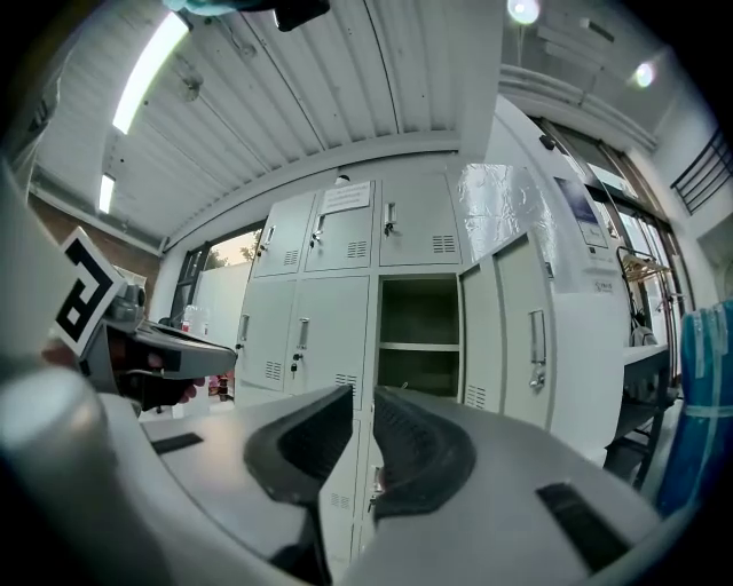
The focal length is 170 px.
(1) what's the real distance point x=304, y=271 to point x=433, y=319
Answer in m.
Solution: about 0.637 metres
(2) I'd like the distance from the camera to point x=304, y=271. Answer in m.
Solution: about 0.618 metres
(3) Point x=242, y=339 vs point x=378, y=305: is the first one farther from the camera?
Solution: yes
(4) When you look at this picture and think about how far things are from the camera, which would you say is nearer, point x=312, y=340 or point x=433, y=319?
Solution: point x=312, y=340
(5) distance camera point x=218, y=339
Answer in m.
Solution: about 1.585 metres
